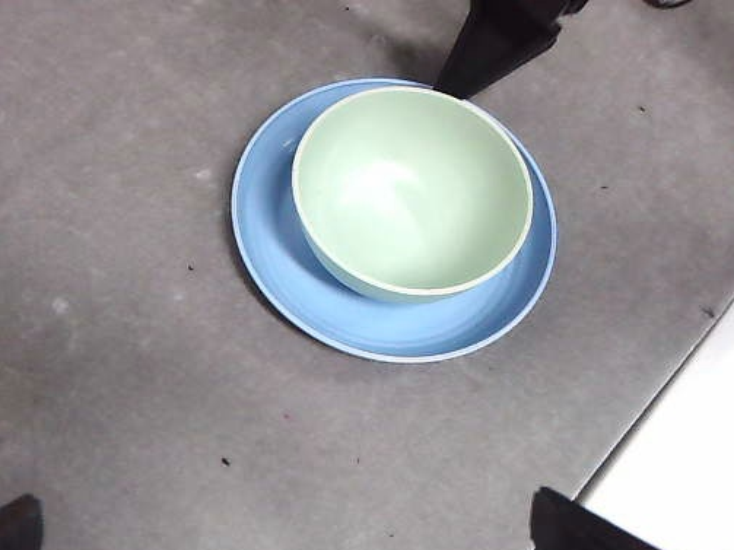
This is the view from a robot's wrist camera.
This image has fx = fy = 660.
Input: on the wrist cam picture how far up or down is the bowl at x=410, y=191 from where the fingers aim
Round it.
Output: up 2cm
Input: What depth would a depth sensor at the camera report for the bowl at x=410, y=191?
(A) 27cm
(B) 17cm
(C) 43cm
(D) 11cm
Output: C
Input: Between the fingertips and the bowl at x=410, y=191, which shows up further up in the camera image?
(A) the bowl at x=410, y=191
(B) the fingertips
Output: A
